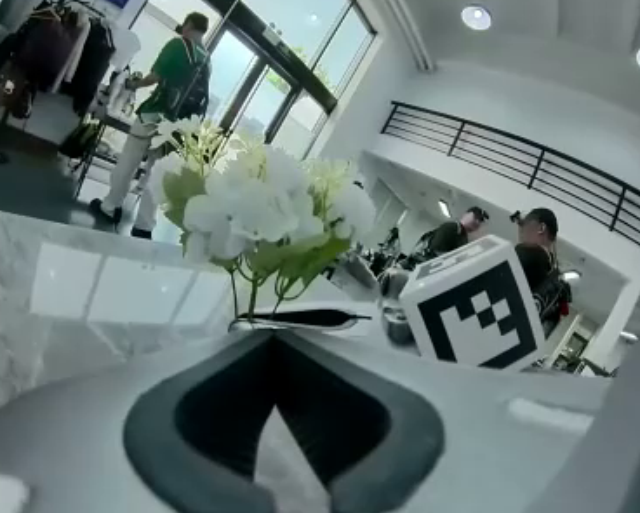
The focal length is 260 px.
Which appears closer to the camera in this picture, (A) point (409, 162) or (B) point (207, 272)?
(B) point (207, 272)

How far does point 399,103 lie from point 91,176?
5.930m

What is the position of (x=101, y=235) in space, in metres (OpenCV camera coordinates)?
(-0.413, -0.022, 0.398)

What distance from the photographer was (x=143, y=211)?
6.336 ft

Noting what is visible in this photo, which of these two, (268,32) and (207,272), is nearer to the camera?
(207,272)

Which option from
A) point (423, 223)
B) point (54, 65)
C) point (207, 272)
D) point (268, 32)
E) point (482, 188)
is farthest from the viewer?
point (423, 223)

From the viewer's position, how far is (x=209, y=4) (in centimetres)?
210.8

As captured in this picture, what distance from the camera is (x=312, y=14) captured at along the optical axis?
310.5 cm

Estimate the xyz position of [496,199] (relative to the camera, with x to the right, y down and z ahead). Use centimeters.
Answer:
(309.0, -86.2, 419.8)

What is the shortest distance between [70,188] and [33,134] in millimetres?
882

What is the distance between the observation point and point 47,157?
164.9 centimetres

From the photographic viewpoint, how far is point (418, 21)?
4021 mm

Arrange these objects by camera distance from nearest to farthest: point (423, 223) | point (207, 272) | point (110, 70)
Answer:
point (207, 272) < point (110, 70) < point (423, 223)

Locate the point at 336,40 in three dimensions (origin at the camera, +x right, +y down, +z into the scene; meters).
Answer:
(0.449, -3.771, 3.714)

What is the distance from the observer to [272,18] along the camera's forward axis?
2749mm

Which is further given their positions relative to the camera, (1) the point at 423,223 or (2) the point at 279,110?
(1) the point at 423,223

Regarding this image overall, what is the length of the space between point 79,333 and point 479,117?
5.920 meters

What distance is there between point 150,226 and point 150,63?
2.093 meters

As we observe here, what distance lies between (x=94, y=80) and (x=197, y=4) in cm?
172.2

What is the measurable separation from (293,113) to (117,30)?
2979 millimetres

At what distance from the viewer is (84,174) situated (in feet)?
5.382

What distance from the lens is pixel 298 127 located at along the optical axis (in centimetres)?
424.6

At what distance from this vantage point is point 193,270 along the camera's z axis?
0.529 meters
